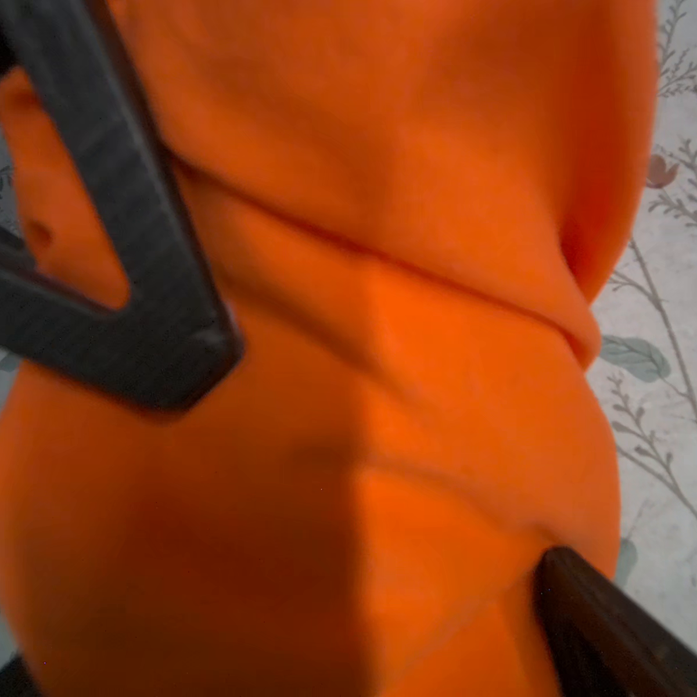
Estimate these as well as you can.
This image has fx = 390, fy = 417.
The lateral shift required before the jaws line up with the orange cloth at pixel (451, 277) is 1.6 centimeters to the right.
